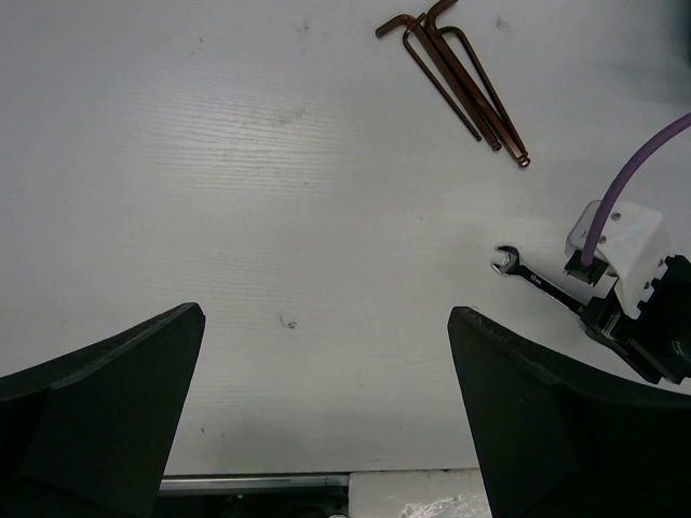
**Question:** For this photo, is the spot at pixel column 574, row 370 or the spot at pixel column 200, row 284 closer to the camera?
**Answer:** the spot at pixel column 574, row 370

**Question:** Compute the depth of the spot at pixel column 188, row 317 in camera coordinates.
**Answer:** 13.8 centimeters

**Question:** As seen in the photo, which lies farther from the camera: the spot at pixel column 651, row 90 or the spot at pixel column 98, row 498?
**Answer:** the spot at pixel column 651, row 90

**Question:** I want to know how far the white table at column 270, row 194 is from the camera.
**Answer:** 37.9 centimeters

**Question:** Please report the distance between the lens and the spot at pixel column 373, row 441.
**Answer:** 39.2 centimeters

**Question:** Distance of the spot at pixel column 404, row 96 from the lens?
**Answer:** 39.4 centimeters

